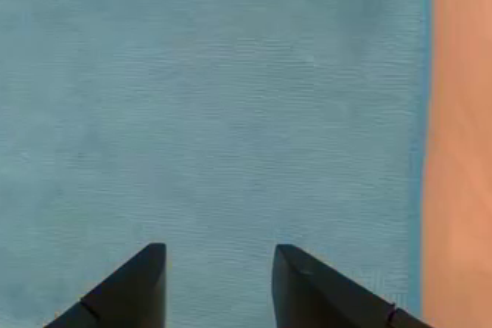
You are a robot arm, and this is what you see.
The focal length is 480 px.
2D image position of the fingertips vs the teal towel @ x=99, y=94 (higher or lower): Lower
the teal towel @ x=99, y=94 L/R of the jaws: Left
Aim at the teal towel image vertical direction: Up
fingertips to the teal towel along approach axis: 0.126 m
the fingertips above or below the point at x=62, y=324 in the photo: Above
